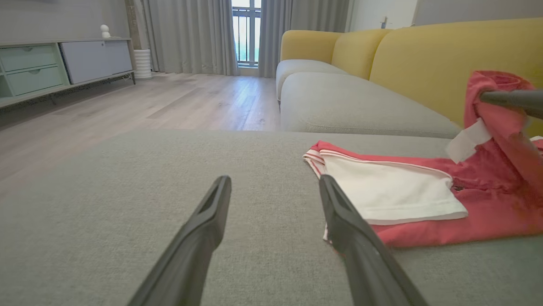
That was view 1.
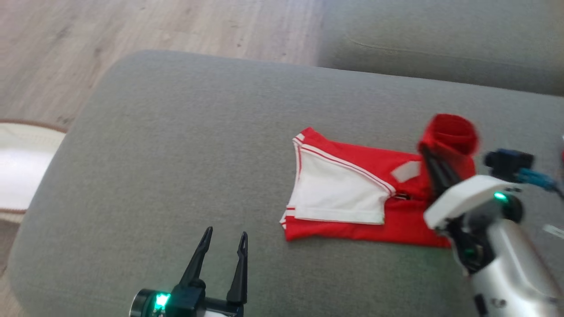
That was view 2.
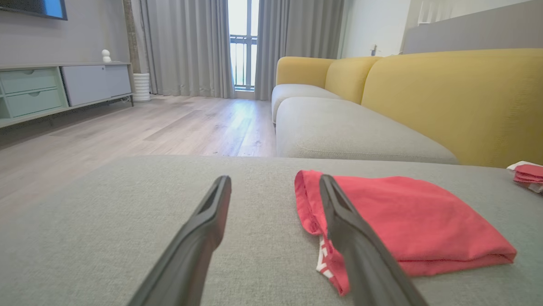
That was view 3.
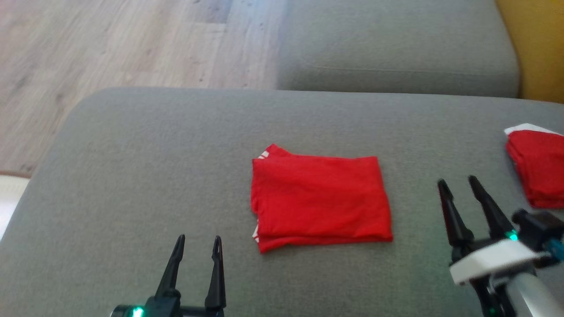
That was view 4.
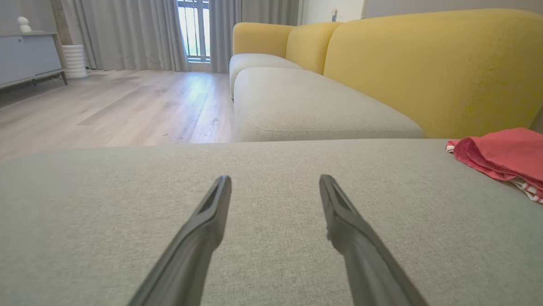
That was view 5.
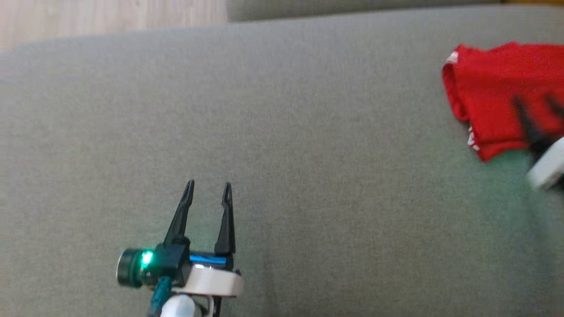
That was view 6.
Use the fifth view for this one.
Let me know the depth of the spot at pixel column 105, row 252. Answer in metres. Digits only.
0.17
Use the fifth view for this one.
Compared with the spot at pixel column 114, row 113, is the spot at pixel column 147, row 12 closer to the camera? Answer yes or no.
No.
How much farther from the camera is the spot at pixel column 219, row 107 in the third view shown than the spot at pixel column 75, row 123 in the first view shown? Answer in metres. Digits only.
1.45
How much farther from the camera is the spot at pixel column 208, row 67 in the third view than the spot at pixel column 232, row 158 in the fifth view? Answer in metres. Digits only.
3.26
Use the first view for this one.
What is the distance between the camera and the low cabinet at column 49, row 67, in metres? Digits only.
1.59
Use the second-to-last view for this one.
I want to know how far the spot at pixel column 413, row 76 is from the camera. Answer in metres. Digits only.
0.76
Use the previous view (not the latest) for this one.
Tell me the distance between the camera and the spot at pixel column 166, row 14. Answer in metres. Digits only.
3.05
